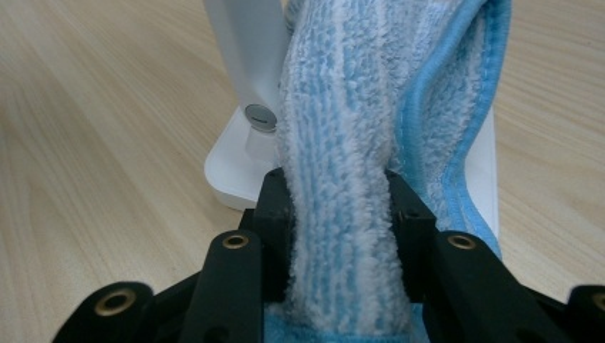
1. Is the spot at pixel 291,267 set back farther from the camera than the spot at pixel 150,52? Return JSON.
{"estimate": false}
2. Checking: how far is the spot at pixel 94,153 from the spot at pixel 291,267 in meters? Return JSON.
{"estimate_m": 0.149}
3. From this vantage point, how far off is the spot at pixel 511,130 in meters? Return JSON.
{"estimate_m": 0.160}
